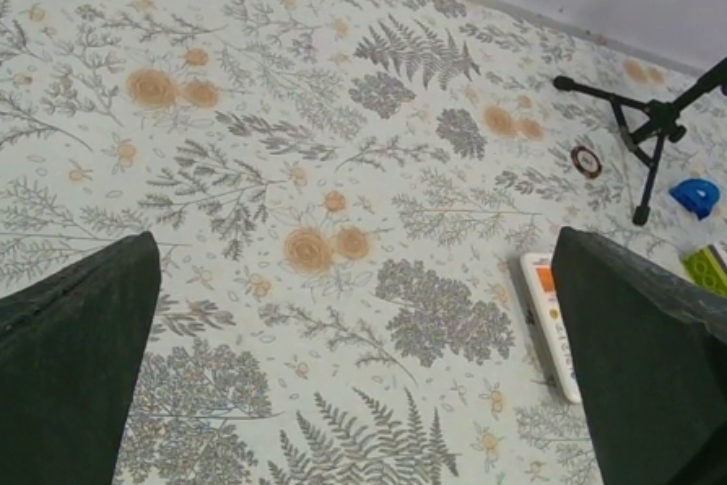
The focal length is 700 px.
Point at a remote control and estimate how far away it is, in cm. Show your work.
Pixel: (535, 264)
Edges: (534, 252), (563, 394)
Size in the image = √((563 − 534)² + (394 − 252)²) = 145 px
Physical size ≈ 12.1 cm
Depth = focal length × physical size / size in the image = 700 × 12.1 / 145 = 58.4 cm
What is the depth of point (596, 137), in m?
0.799
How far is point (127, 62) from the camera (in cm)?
56.7
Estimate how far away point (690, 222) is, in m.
0.794
